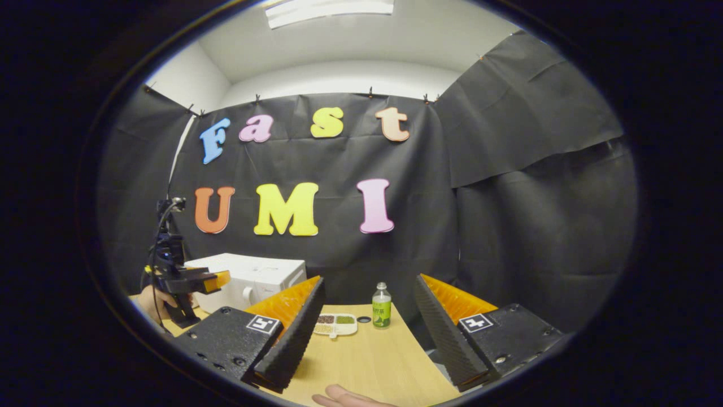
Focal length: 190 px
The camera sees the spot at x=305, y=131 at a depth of 932 millimeters.
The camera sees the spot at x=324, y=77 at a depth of 1098 millimeters.
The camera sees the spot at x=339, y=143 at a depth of 936 millimeters.
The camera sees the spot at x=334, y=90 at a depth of 1063 millimeters.
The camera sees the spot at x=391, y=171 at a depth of 923 millimeters.
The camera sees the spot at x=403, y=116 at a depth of 977 millimeters.
